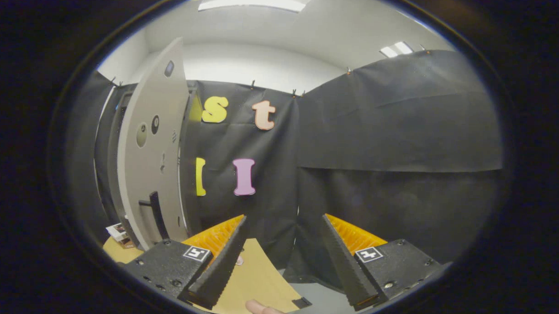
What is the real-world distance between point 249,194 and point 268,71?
1.366 metres

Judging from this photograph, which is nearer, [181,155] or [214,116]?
[181,155]

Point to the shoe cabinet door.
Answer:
(153, 144)

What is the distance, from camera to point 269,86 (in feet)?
4.275

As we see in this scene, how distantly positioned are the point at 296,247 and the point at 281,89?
181.1cm

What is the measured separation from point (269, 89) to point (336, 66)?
4.158 feet

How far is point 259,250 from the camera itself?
785mm

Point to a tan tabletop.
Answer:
(255,276)

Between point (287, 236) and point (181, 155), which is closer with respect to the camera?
point (181, 155)

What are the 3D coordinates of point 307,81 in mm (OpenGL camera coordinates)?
(306, 974, -1456)

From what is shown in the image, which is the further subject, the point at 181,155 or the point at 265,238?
the point at 265,238

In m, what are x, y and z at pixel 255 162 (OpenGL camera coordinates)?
(-0.189, -0.052, -1.193)

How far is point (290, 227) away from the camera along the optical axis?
4.154 feet

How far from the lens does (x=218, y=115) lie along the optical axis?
109.8 centimetres

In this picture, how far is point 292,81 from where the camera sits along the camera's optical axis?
4.564 ft

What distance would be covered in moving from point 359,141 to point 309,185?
0.602 metres

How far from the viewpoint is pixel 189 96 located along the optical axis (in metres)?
0.463

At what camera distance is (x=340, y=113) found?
35.64 inches

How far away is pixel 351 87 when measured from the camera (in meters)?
0.802
